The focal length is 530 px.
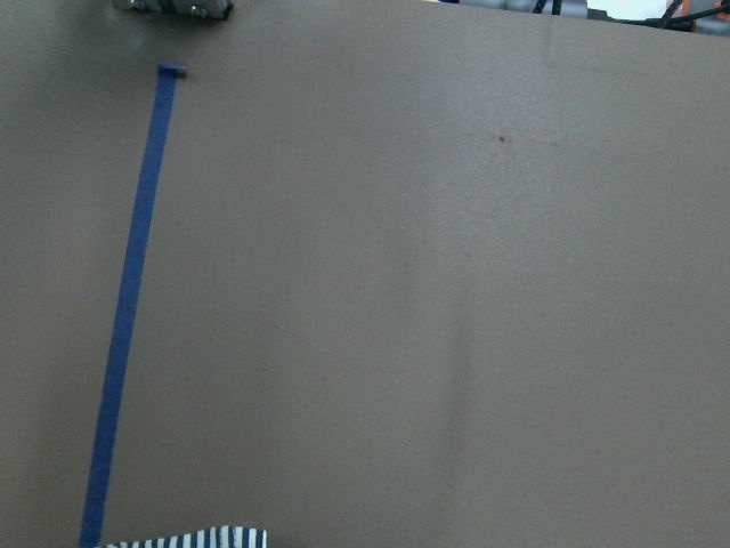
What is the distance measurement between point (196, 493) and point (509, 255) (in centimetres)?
19.9

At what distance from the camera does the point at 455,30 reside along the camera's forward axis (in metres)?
0.301

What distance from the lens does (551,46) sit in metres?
0.302

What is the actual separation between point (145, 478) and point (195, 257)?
111mm

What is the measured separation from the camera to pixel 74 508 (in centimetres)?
25.2

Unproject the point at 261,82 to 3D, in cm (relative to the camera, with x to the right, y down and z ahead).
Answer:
(-5.8, -10.4, 29.1)

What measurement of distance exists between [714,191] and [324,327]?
229mm

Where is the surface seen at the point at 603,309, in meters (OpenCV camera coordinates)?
(0.126, 0.020, 0.281)

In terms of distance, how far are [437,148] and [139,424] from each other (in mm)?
210

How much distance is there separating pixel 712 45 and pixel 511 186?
0.495 feet

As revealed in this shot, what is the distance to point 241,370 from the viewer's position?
267 millimetres

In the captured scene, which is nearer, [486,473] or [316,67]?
[486,473]

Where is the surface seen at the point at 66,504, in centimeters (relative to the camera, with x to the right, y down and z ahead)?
(-14.4, 11.1, 25.2)

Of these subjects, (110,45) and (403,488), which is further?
(110,45)

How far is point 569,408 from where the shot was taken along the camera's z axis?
272mm

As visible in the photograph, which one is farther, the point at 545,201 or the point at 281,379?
the point at 545,201

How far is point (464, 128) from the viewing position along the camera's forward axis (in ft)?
0.959

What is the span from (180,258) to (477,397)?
169 mm

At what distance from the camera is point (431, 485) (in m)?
0.263

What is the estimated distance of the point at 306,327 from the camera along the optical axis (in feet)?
0.893

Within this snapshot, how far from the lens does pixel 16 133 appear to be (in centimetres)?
28.0
